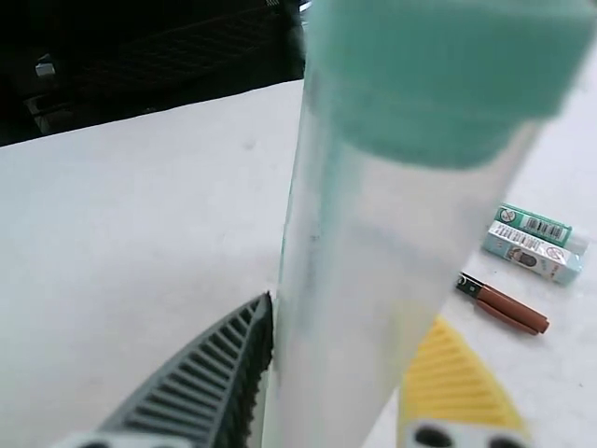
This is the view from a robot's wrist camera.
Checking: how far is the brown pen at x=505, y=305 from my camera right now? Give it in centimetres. About 25.1 cm.
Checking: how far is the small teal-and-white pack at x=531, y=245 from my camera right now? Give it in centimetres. About 27.8 cm.
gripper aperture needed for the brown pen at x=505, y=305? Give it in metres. About 0.014 m.
